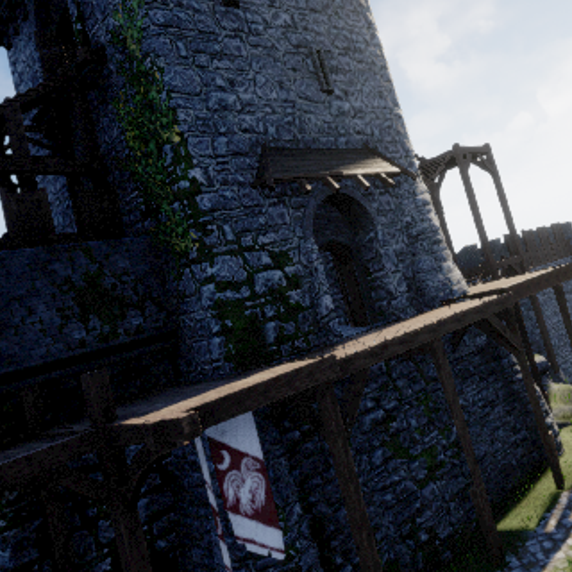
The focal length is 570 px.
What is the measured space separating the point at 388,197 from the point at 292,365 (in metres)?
8.78

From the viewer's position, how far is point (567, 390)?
25095mm

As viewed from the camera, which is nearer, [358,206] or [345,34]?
[358,206]

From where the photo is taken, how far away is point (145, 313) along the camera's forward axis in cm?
1478

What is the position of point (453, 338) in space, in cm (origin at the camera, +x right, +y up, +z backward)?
(534, -163, -1816)

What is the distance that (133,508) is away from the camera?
33.8 feet

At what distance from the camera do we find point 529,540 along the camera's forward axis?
47.8 ft

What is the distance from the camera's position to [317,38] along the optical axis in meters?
18.0

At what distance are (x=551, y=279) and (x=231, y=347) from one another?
11.3 meters

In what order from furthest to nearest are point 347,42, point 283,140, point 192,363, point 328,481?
1. point 347,42
2. point 283,140
3. point 192,363
4. point 328,481

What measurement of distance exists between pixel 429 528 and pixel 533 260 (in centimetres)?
2085

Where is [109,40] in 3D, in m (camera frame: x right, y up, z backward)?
(-4.85, 6.82, -15.50)

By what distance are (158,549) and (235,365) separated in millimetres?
4769

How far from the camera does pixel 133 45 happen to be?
14.6 m

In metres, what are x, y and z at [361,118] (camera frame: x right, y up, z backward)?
(2.56, 5.63, -18.64)

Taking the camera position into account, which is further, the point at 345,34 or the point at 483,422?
the point at 345,34

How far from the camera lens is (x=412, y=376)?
55.4 feet

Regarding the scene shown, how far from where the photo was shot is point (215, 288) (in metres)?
13.9

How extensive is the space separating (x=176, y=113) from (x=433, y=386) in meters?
10.7

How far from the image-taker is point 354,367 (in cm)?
1211

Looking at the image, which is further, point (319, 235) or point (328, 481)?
point (319, 235)

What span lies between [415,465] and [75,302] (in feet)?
31.4

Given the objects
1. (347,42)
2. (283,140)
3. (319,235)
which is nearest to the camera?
(283,140)
